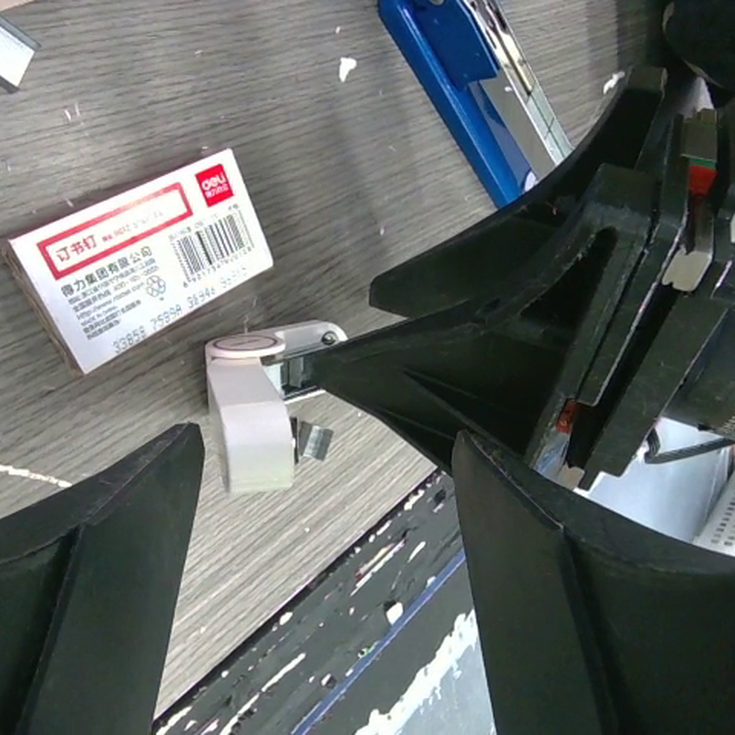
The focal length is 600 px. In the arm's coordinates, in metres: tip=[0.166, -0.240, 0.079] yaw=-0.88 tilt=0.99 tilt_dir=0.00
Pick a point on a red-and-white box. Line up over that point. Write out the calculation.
Red-and-white box: pixel (114, 271)
Going straight down, the gripper lands at: (182, 393)
Offset right in the picture: about -0.029 m
Offset up in the picture: about 0.040 m
Picture right, in the arm's axes = (cos(yaw), sin(yaw)) = (cos(-0.88), sin(-0.88)) = (0.637, -0.771)
Picture up, in the arm's axes = (-sin(yaw), cos(yaw)) = (0.771, 0.637)
Move = offset right * picture right + offset up * picture up = -0.029 * (0.637, -0.771) + 0.040 * (0.771, 0.637) = (0.012, 0.048) m
New position = tip + move = (0.166, -0.240) + (0.012, 0.048) = (0.178, -0.192) m
Length of the move = sqrt(0.012^2 + 0.048^2) = 0.049 m
Lined up to begin with (within 0.02 m)? 0.049 >= 0.02, so no
